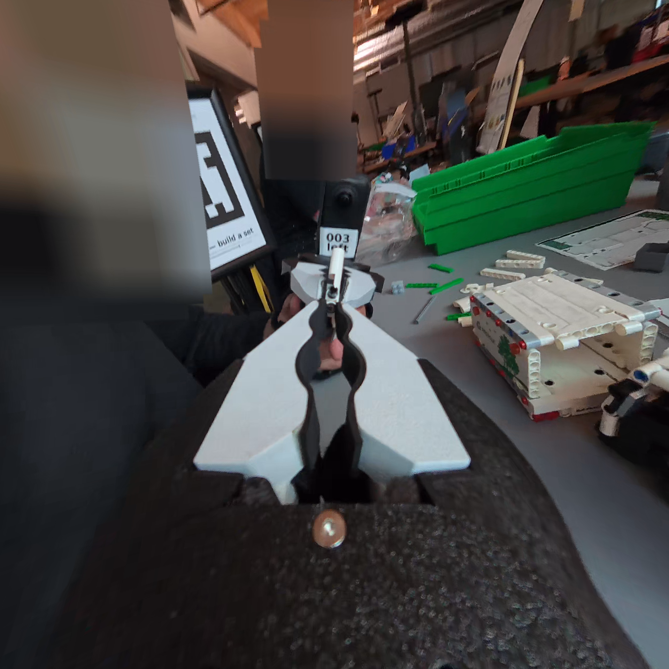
The black pin at (330, 290) lies at roughly 157 mm from the camera.
Pixel (29, 379) sits deeper in the scene than pixel (220, 437), by 137 mm.
Of pixel (597, 94) and pixel (289, 235), the shallower in depth is pixel (289, 235).
The image puts pixel (414, 173) at a depth of 870 mm.
The z-distance from the camera to pixel (260, 270) is 1146 mm.
The distance from the camera to pixel (636, 502) is 145 mm.
